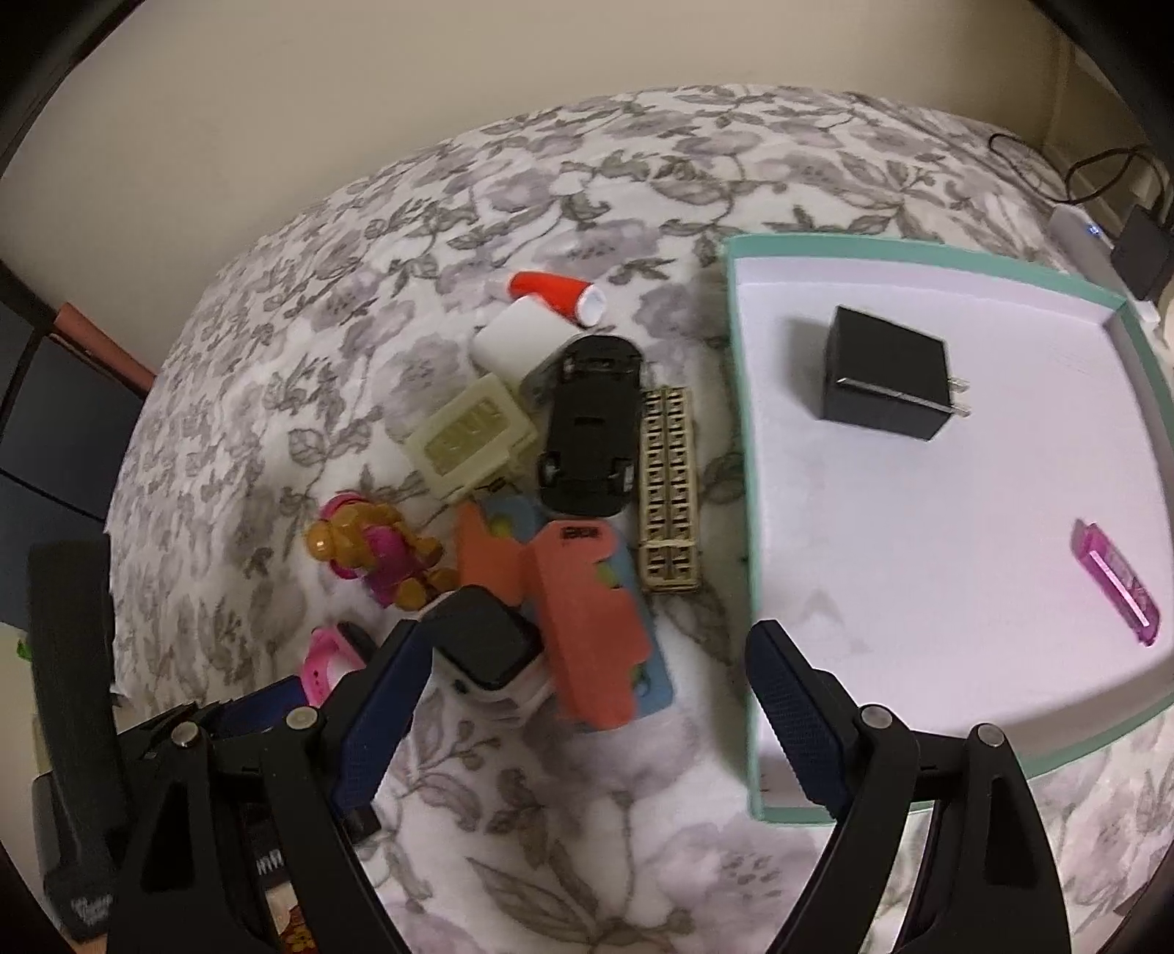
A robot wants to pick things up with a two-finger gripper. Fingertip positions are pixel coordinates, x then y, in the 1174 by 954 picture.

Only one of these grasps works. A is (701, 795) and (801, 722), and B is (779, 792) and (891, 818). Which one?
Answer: A

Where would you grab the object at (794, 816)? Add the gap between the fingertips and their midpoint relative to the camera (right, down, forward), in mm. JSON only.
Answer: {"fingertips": [[713, 801], [795, 751]], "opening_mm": 33, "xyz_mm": [57, 91, 123]}

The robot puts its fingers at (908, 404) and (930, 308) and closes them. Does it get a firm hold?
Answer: No

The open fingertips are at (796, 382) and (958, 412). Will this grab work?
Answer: Yes

